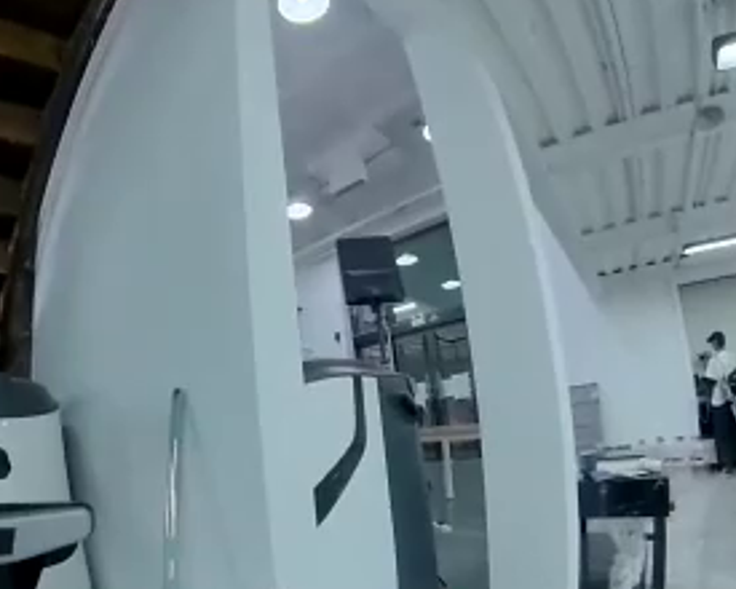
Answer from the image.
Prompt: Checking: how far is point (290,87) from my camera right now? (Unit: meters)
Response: 5.232 meters from the camera.

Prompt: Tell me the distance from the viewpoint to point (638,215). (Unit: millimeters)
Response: Close to 4035 millimeters.

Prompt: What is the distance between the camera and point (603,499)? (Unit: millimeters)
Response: 1366 millimeters.

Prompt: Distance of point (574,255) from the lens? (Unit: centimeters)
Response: It's roughly 442.1 centimeters from the lens.

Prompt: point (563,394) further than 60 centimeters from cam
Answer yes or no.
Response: yes

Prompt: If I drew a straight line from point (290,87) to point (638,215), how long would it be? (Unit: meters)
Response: About 4.323 meters, straight-line.

